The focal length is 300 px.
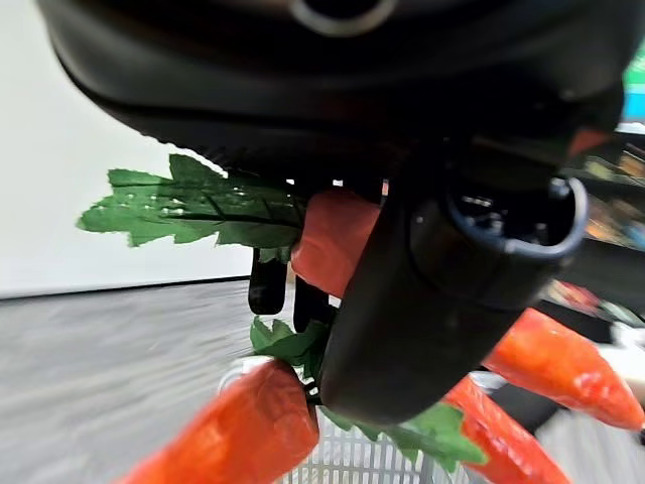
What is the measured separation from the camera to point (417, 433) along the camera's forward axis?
0.10 metres

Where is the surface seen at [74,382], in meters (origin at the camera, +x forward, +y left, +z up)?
(1.008, 0.878, -0.420)

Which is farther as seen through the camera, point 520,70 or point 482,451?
point 482,451

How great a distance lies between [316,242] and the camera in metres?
0.09

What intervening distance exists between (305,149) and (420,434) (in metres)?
0.10

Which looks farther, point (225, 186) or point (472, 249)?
point (225, 186)

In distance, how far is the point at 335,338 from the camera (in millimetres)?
81

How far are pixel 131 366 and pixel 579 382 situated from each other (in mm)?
1402

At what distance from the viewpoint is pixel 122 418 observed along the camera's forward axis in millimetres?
927

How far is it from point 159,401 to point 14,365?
1.656 feet

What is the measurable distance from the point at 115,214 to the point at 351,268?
0.218 ft

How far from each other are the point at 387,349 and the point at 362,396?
0.02 metres

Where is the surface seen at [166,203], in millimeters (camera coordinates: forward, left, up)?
(85, 48, 15)

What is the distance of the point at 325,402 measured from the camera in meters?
0.09

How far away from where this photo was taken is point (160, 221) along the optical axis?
0.276 ft

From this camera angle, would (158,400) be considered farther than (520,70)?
Yes

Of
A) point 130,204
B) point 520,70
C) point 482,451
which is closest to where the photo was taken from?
point 520,70

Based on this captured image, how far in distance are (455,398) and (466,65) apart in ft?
0.37

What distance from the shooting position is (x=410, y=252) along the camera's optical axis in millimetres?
60

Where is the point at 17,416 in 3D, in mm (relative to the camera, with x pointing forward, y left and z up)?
(837, 904, -452)

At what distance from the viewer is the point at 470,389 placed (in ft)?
0.40

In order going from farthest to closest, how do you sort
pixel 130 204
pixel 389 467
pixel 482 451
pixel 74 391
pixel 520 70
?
pixel 74 391 → pixel 389 467 → pixel 482 451 → pixel 130 204 → pixel 520 70

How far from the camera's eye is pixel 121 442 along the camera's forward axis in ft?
2.81
